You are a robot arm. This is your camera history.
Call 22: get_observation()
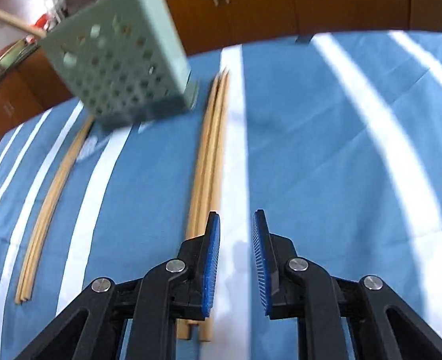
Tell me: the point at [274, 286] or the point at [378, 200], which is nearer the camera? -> the point at [274, 286]
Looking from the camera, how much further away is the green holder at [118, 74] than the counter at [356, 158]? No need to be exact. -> about 0.05 metres
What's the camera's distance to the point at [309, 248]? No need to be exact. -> about 0.13 metres
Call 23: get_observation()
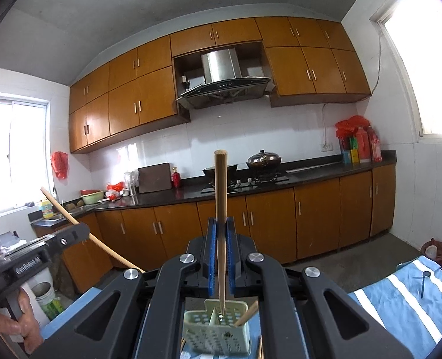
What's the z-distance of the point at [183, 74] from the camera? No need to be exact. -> about 1.78 metres
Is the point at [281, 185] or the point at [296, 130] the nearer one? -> the point at [281, 185]
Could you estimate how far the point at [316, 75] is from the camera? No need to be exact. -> about 1.34 metres
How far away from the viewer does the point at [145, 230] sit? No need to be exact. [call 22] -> about 0.18 metres
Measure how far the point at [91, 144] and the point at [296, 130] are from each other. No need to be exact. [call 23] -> about 2.35 metres
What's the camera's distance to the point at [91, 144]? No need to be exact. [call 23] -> about 1.72 metres
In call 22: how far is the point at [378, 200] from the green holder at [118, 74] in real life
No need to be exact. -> about 0.25 metres
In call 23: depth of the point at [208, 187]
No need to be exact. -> about 1.69 metres
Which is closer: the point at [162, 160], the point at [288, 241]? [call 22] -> the point at [288, 241]
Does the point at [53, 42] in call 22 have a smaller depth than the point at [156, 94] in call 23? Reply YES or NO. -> YES
